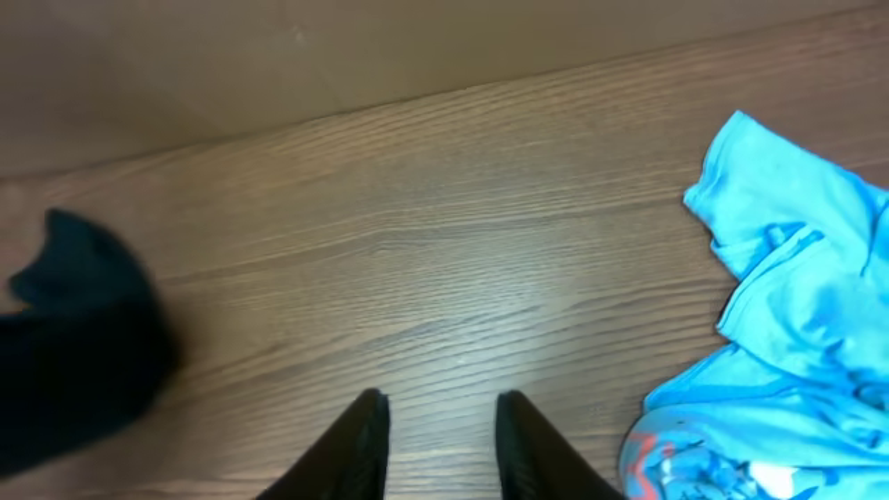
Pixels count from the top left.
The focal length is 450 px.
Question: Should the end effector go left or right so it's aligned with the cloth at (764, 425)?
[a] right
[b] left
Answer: [a]

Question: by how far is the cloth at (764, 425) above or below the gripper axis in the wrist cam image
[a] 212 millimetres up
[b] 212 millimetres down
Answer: [b]

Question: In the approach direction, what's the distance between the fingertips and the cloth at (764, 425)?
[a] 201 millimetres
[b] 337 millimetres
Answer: [a]

